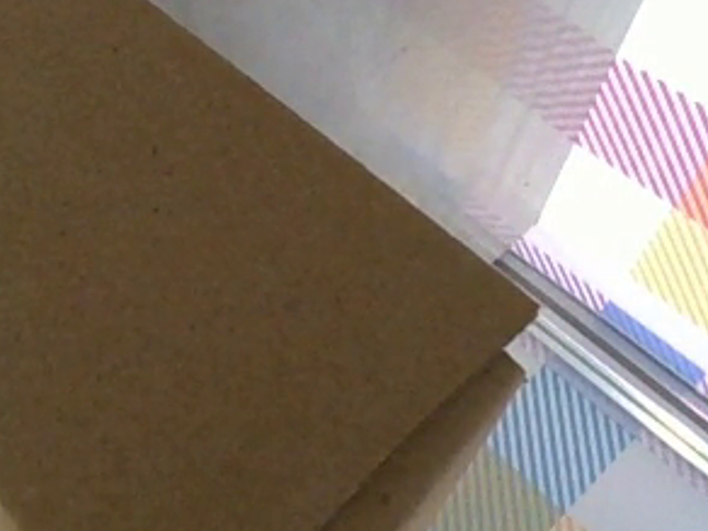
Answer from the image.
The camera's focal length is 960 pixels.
Of pixel (x=609, y=527) and pixel (x=292, y=248), the shallower in depth is pixel (x=292, y=248).
Measured from the camera, the farther of pixel (x=585, y=267) and the paper box at (x=23, y=204) is pixel (x=585, y=267).
The distance from the camera to pixel (x=69, y=275) comes out to 3 in.
